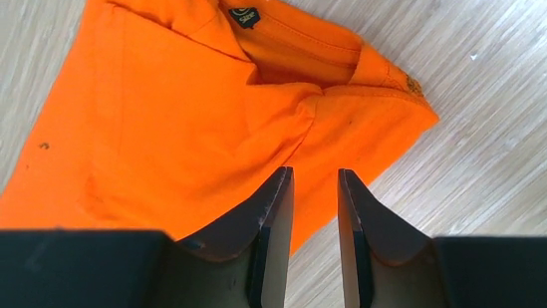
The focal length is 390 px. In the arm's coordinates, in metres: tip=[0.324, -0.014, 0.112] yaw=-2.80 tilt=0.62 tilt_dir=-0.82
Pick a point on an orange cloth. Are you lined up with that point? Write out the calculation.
Orange cloth: at (175, 106)
Spot straight below the gripper: (355, 119)
Offset right in the picture ≈ -0.118 m
Offset up in the picture ≈ -0.001 m
Picture right, in the arm's axes = (cos(yaw), sin(yaw)) = (cos(-2.80), sin(-2.80)) = (-0.942, -0.335)
Picture up, in the arm's axes = (-sin(yaw), cos(yaw)) = (0.335, -0.942)
Move = offset right × picture right + offset up × picture up = -0.118 × (-0.942, -0.335) + (-0.001) × (0.335, -0.942) = (0.111, 0.040) m
Target = tip + move = (0.324, -0.014) + (0.111, 0.040) = (0.435, 0.026) m
Length of the move = √(0.111² + 0.040²) = 0.118 m
Lined up (within 0.02 m)? 0.118 ≥ 0.02, so no
